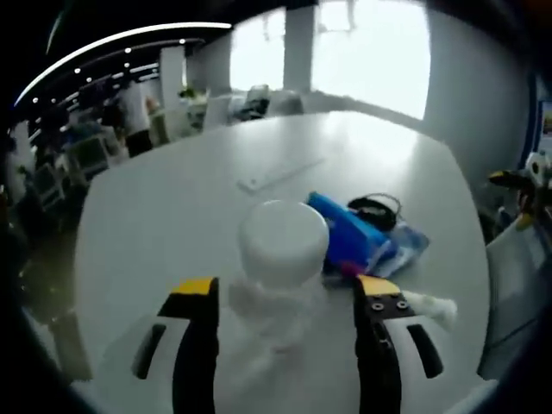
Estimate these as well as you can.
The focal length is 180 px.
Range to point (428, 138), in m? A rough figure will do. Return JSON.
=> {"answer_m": 1.2}
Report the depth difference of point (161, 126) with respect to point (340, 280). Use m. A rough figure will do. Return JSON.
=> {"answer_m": 1.9}
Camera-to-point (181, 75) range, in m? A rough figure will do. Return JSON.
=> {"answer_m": 3.5}
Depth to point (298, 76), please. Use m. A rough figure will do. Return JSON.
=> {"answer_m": 2.5}
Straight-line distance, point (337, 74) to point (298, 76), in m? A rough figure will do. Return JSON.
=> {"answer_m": 0.7}
